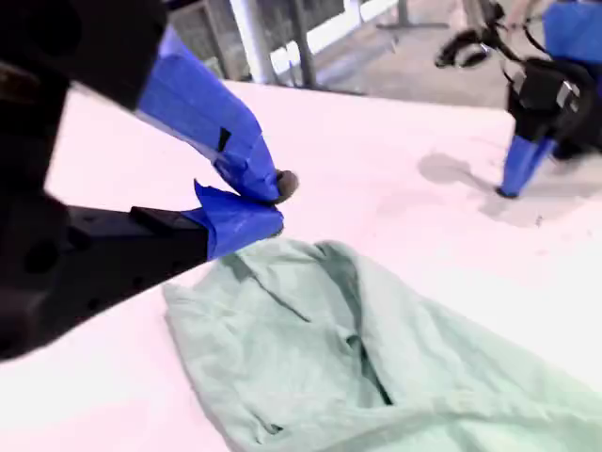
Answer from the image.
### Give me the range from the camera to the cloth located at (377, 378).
Around 0.169 metres.

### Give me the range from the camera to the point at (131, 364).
Around 0.208 metres.

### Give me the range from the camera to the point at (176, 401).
Around 0.185 metres.

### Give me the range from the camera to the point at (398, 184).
Around 0.276 metres.

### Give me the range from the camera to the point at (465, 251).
Around 0.215 metres.

